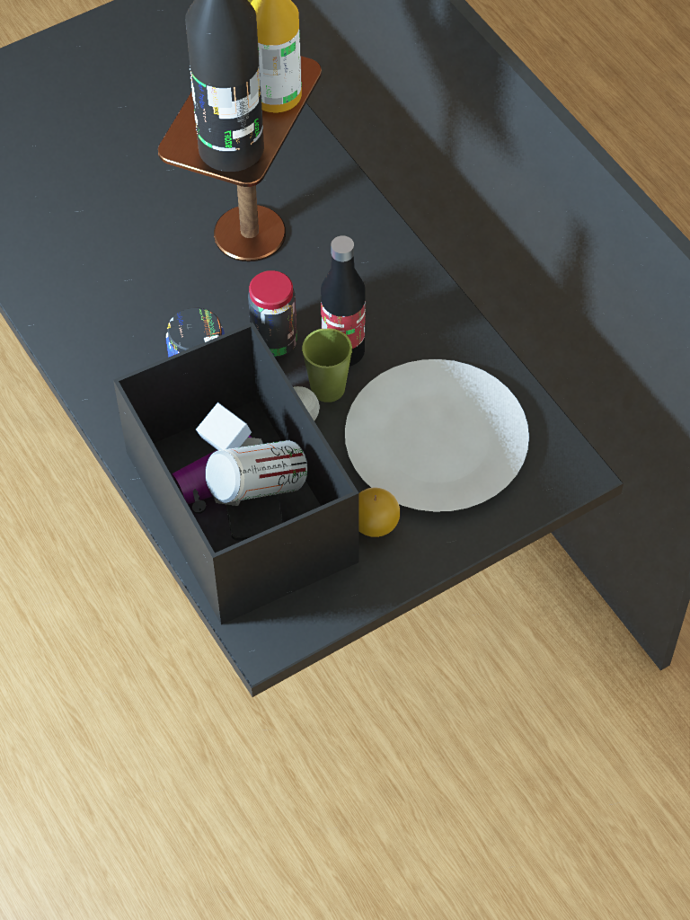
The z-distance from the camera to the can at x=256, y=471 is 7.8 feet.
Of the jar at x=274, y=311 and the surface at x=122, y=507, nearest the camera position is the jar at x=274, y=311.
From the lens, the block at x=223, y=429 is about 8.0 feet away.
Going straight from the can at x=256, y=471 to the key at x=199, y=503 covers 0.5 feet.
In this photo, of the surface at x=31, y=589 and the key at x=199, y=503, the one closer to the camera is the key at x=199, y=503.
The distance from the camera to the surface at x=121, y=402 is 8.1 feet.
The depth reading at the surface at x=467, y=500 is 8.3 feet.
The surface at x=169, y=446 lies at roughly 8.5 feet from the camera.
